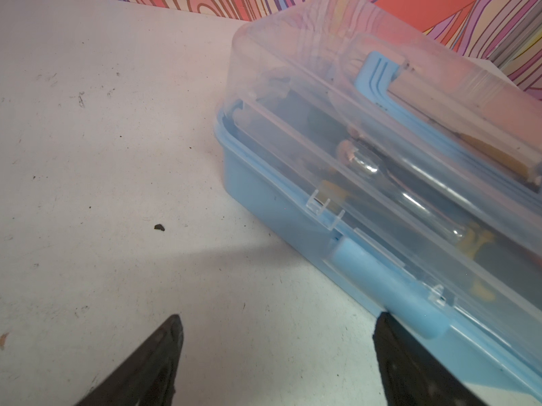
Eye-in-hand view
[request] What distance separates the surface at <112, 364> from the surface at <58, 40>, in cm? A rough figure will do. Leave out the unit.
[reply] 33
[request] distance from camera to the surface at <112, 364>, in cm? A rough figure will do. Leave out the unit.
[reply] 14
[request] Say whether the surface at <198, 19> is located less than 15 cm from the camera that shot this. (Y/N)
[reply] N.
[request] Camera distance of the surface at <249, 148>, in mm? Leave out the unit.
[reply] 150
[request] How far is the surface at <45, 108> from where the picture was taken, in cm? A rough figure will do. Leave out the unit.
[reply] 22
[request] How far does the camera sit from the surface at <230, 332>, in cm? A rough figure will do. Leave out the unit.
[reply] 16
